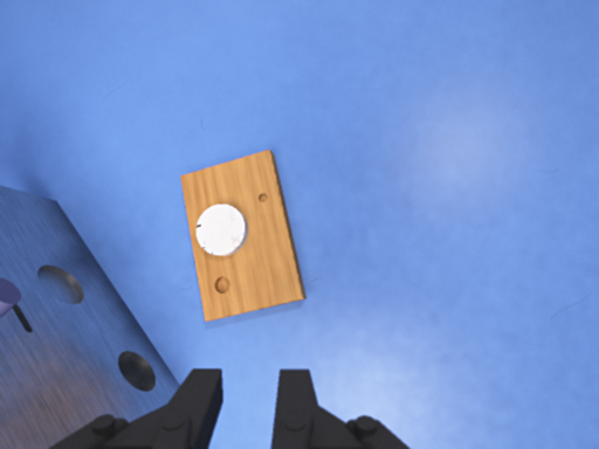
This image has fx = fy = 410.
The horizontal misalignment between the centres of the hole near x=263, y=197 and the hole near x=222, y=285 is 6.6 cm.
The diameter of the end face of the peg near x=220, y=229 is 3.5 cm.
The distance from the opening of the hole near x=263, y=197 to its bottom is 0.3 cm.
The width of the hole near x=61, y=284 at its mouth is 3.3 cm.
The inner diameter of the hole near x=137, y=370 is 3.1 cm.
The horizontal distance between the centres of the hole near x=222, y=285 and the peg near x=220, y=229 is 3.7 cm.
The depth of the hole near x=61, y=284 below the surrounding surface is 0.5 cm.
